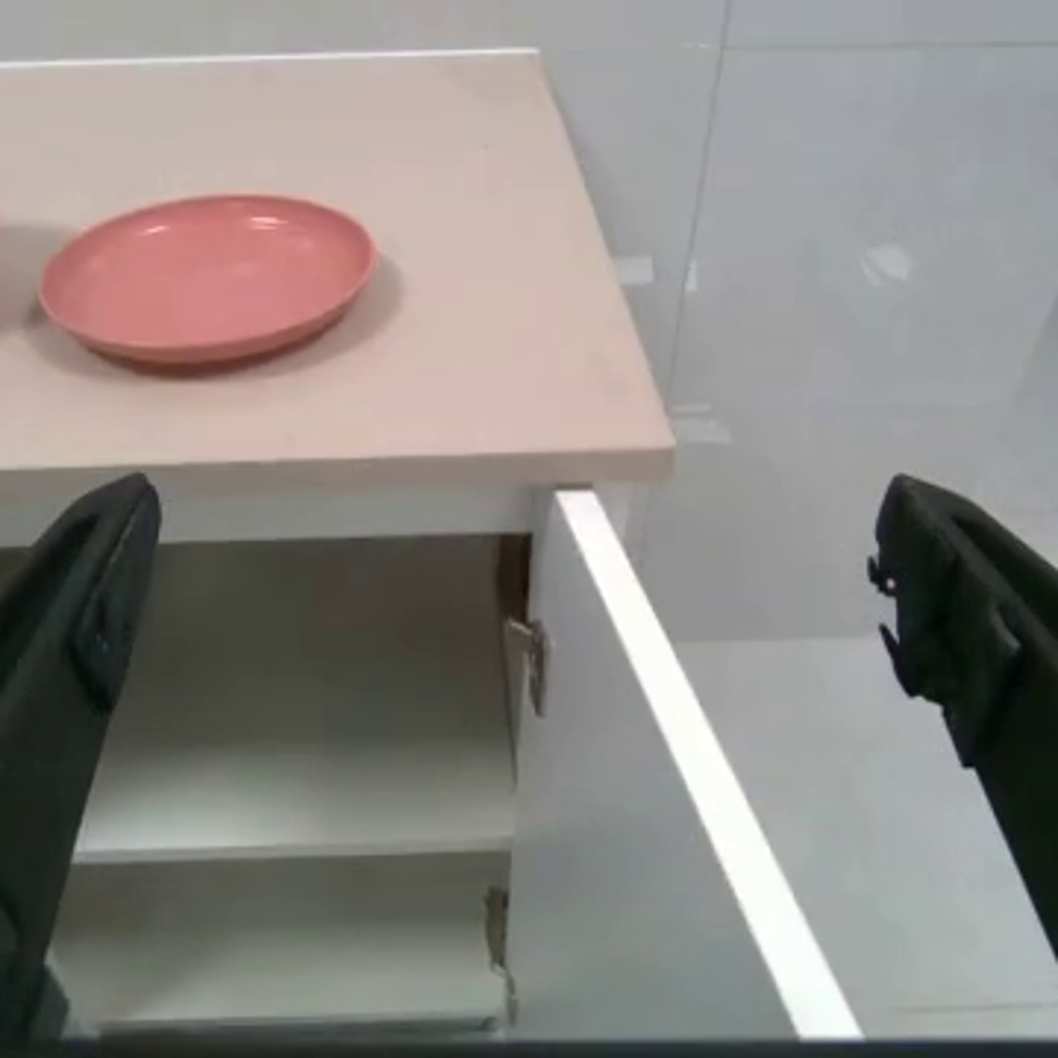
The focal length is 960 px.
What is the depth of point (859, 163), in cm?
91.1
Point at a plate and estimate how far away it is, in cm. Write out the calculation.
Position in the image: (207, 280)
Edge pixels: (41, 295), (372, 268)
Size in the image = sqrt((372 - 41)^2 + (295 - 268)^2) = 332 px
Real size ≈ 16.2 cm
Distance = focal length * real size / size in the image = 960 * 16.2 / 332 = 46.8 cm
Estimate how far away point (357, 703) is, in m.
0.688
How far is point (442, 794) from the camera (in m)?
0.648
